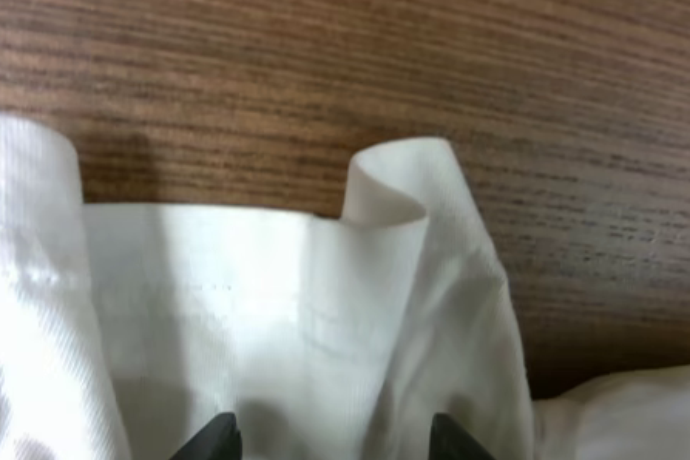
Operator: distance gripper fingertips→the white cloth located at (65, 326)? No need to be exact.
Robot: ~2 in
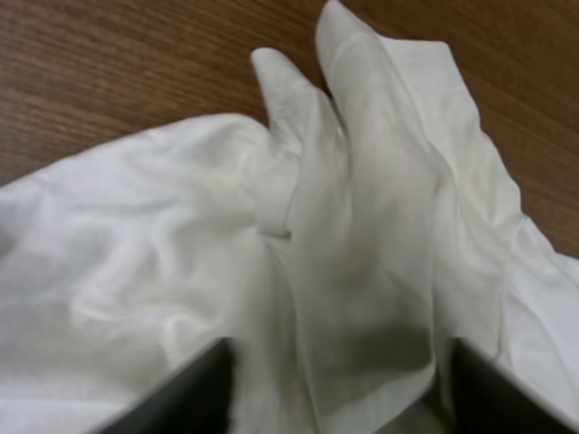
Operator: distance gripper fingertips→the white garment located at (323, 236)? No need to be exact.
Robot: ~1 in
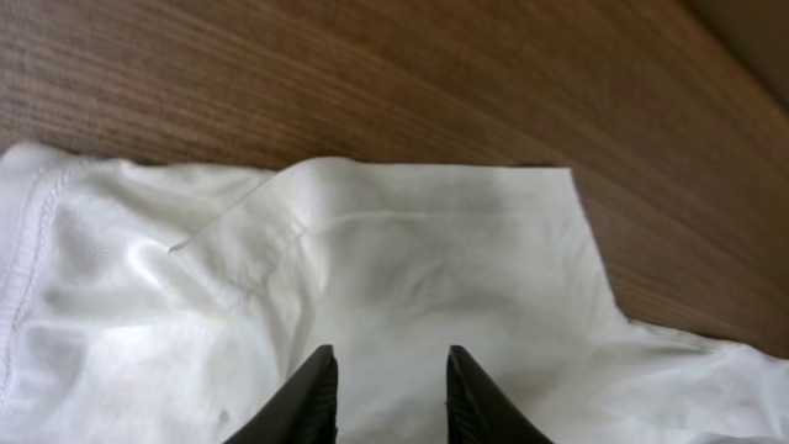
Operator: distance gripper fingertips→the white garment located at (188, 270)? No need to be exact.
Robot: ~3 in
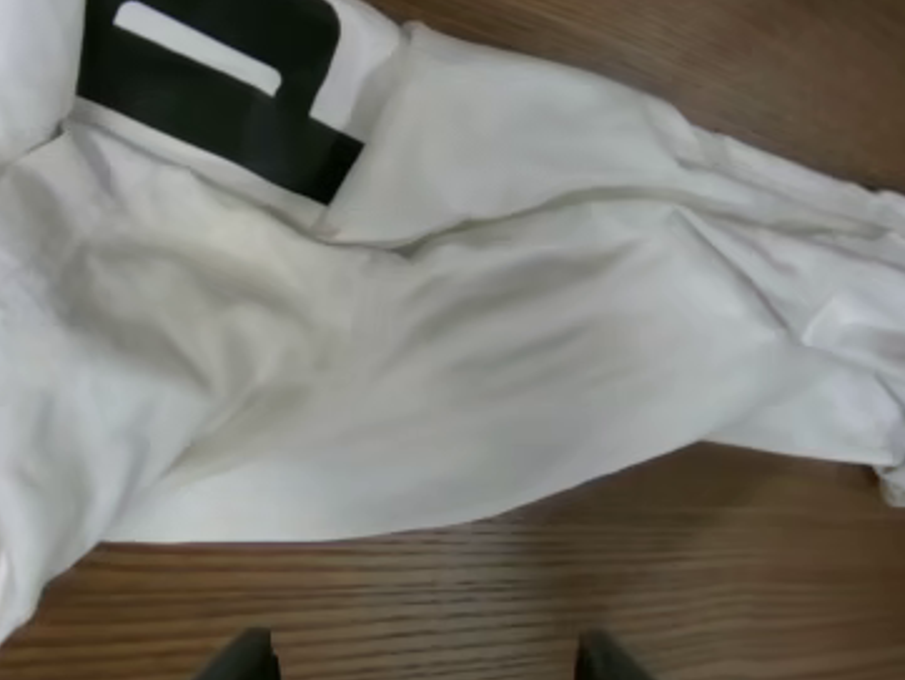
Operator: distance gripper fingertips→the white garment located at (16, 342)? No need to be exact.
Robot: ~5 in
